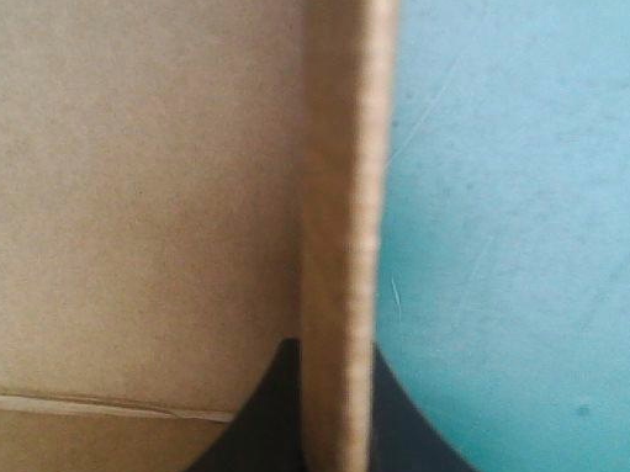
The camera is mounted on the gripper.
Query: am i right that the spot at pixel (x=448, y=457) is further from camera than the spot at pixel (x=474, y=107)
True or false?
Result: False
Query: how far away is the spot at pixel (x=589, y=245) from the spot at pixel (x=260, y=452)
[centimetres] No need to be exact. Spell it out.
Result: Fifteen centimetres
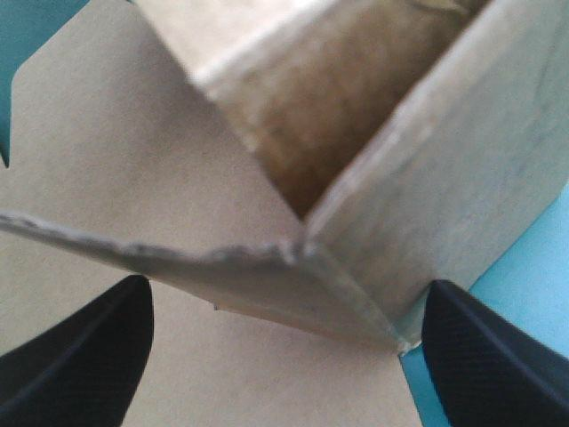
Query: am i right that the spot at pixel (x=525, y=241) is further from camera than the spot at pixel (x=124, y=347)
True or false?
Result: True
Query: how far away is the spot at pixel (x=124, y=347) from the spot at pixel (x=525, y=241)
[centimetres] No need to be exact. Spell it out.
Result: Eighteen centimetres
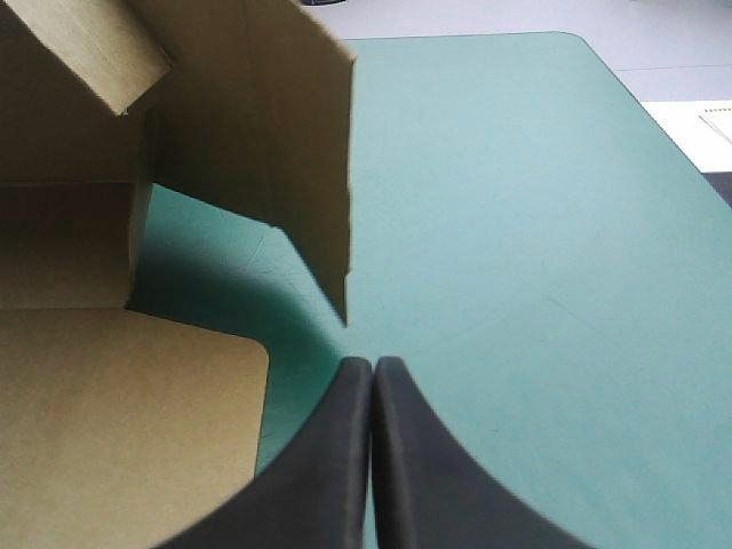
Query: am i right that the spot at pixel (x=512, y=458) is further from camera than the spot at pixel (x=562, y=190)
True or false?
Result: False
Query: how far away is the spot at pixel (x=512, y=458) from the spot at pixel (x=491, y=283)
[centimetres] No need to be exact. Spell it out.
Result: Thirteen centimetres
